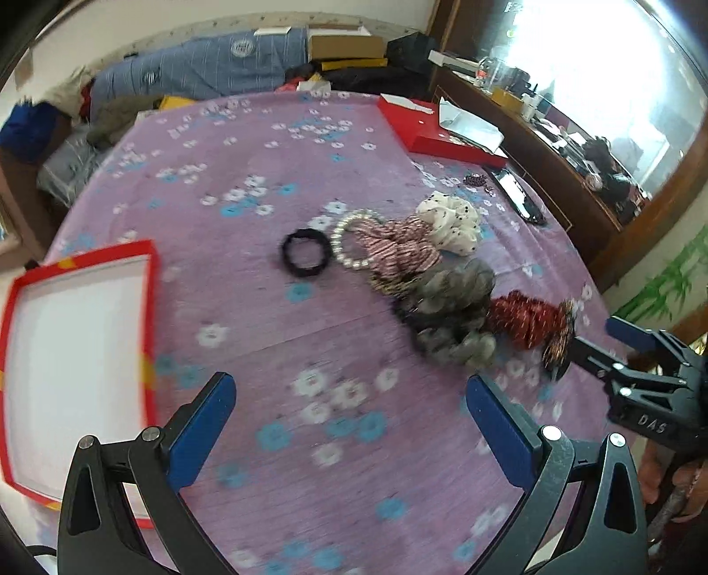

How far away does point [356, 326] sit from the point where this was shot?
24.5 centimeters

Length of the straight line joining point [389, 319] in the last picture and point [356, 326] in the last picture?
3.3 centimeters

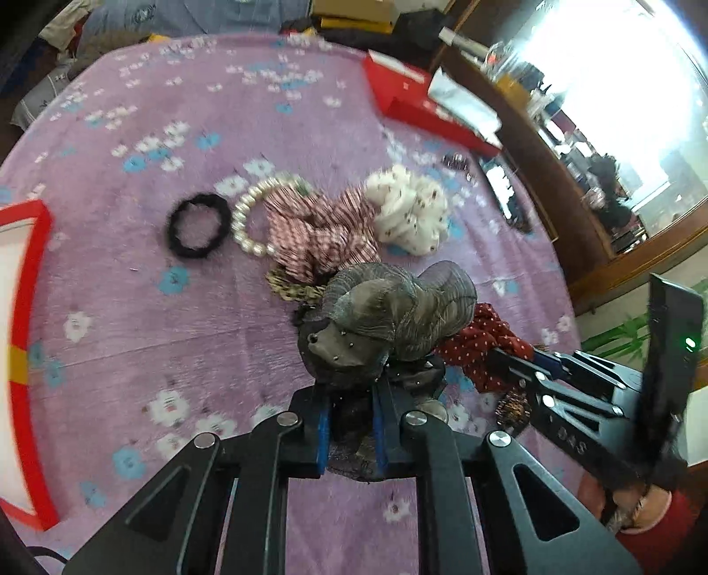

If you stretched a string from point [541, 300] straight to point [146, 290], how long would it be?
43.1 centimeters

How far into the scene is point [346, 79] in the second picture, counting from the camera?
35.2 centimeters

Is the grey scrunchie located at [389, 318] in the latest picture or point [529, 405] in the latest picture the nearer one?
the grey scrunchie located at [389, 318] in the latest picture

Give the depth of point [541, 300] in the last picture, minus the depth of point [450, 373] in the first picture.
7.0 centimeters

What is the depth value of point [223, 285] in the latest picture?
17.3 centimeters

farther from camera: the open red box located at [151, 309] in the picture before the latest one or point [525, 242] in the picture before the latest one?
point [525, 242] in the picture before the latest one

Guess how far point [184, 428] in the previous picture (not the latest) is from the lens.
6.8 centimeters

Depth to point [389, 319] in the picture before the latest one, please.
25.5 centimeters

